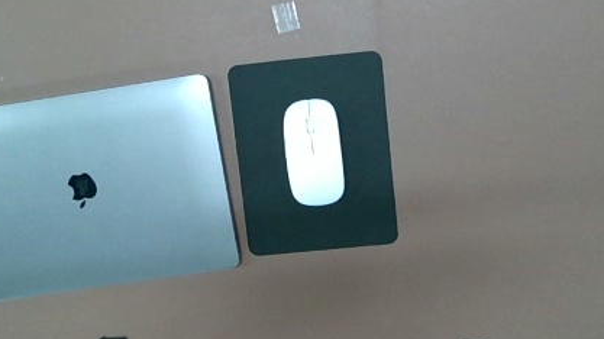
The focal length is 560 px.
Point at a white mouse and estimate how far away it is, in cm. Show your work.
Pixel: (309, 123)
Opposite edges: (309, 99), (318, 204)
Size in pixels = √((318 - 309)² + (204 - 99)²) = 105 px
Physical size ≈ 11.3 cm
Depth = focal length × physical size / size in pixels = 560 × 11.3 / 105 = 60.3 cm
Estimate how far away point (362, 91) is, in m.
0.59
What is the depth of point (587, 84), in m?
0.58
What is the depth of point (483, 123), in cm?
59.2
